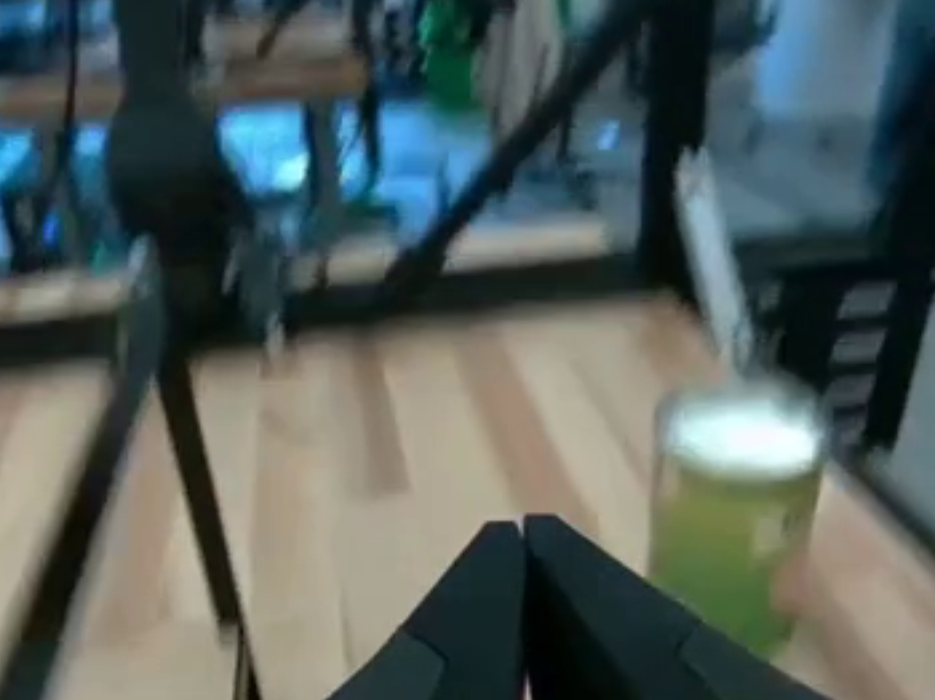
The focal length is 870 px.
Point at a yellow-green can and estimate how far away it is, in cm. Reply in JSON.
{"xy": [743, 431], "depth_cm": 34.5}
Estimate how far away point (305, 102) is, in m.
1.824
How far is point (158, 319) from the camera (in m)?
0.263
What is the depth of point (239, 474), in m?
0.511
